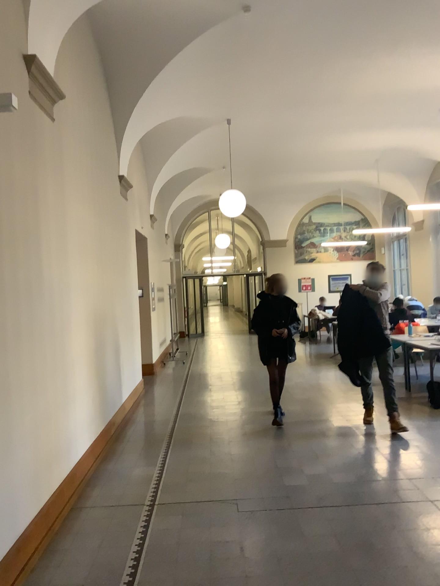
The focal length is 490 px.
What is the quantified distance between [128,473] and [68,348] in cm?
126

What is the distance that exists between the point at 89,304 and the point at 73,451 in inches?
54.6

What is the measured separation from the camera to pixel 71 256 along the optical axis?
4125 mm

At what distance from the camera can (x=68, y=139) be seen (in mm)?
4301

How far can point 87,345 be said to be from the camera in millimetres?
4582

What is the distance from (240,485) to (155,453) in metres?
1.16

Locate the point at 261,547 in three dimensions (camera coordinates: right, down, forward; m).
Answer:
(0.26, 1.60, 2.99)

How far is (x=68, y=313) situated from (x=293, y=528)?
2.33m

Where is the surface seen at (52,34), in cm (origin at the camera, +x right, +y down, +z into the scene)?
(-123, -186, 359)

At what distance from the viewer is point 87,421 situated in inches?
178

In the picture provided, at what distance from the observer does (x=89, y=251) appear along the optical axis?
4.80 m

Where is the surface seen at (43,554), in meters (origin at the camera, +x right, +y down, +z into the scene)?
(-1.09, 1.67, 3.04)

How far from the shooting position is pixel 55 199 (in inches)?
148

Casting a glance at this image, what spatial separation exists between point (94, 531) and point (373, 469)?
2.31 metres

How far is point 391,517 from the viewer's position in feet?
10.8

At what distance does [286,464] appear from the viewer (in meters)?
4.34

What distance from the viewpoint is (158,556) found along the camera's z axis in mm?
2936
